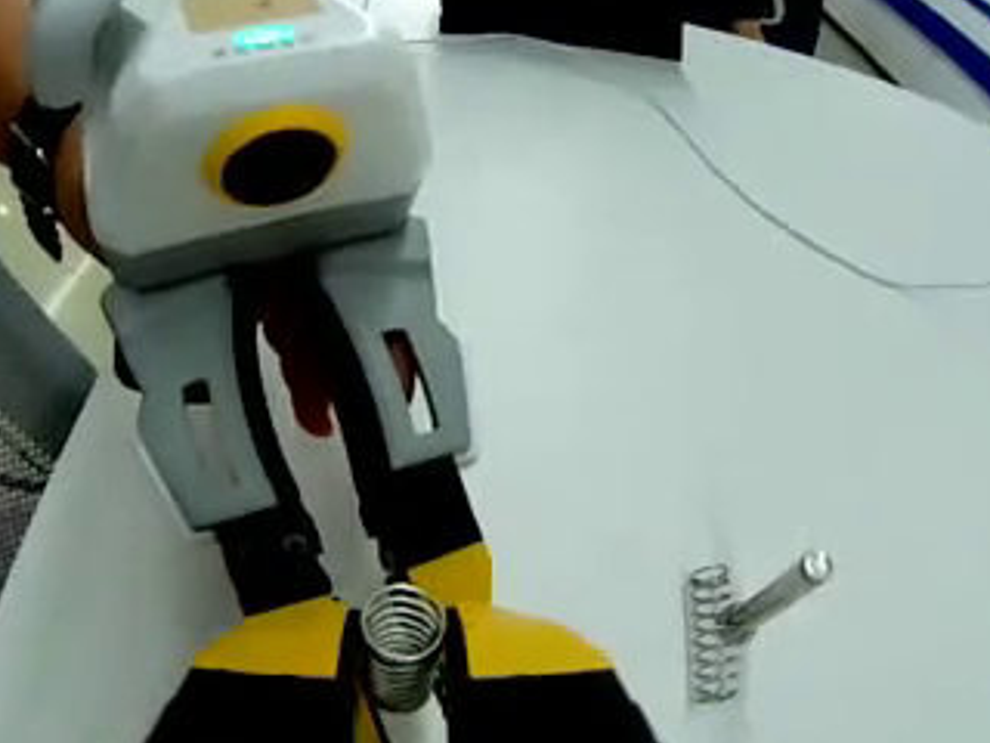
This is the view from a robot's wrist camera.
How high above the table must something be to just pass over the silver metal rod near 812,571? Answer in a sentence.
Its top is 0.058 m up.
